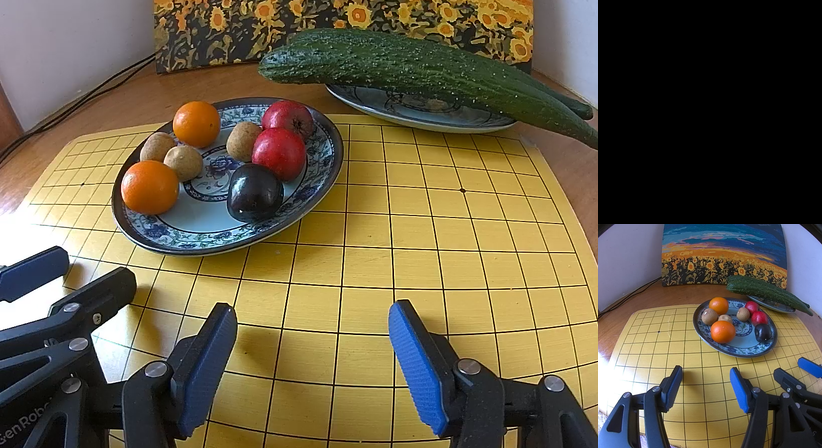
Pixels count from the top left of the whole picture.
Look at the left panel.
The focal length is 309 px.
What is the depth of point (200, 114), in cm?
18.5
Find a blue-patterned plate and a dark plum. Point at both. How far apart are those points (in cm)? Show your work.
Blue-patterned plate: at (192, 238), depth ≈ 15.1 cm
Dark plum: at (256, 192), depth ≈ 14.1 cm
Offset in the image plane ≈ 4.1 cm
Depth offset = 15.1 − 14.1 = 1.0 cm
Straight-line distance = √(offset in the image plane² + depth offset²) = √(4.1² + 1.0²) = 4.2 cm
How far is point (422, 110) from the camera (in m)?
0.222
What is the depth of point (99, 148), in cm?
23.4
